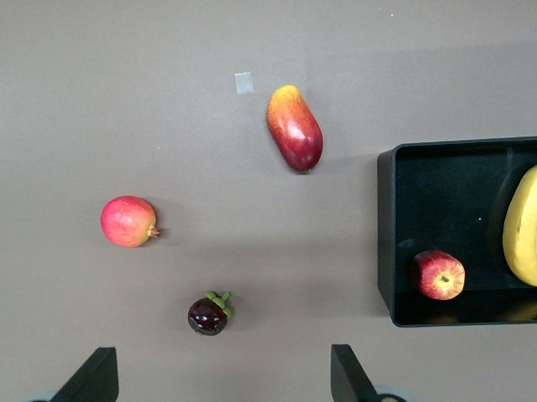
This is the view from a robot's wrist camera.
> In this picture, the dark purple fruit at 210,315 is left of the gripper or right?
left
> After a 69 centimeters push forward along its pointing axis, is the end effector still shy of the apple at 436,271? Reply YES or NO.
NO
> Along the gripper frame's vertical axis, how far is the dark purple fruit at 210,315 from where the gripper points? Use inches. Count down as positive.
4.7
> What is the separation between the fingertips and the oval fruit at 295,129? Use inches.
14.7
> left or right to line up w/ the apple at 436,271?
right
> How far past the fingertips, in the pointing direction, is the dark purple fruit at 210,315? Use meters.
0.372
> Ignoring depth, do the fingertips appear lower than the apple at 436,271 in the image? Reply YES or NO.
YES
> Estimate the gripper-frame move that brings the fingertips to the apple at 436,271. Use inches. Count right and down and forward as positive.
10.6, 1.7, 13.2
